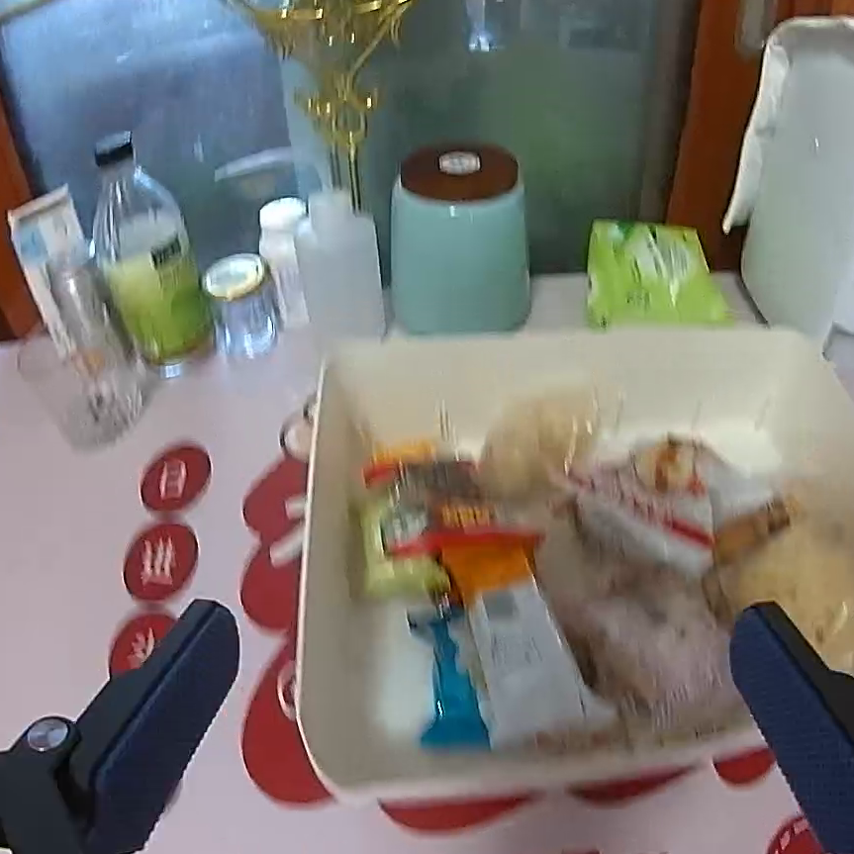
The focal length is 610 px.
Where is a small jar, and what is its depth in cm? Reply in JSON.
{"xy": [244, 307], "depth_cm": 44.7}
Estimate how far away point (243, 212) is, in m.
0.482
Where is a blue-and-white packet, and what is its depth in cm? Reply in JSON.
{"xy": [453, 687], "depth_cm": 28.0}
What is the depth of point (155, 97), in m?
0.394
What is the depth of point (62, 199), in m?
0.413
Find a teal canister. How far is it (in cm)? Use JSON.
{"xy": [462, 242], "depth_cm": 41.3}
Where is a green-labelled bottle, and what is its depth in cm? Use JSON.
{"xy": [150, 272], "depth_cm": 38.8}
